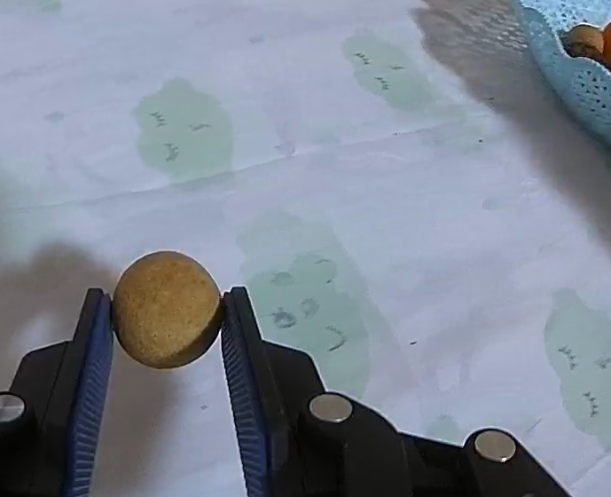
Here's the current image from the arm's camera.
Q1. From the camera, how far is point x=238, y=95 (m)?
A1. 0.256 m

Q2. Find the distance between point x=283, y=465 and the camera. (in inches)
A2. 3.0 in

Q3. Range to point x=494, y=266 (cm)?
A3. 22.2 cm

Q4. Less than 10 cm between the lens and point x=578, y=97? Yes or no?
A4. no

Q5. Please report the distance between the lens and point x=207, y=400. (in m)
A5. 0.167 m

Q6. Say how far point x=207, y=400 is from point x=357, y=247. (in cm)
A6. 8.5 cm

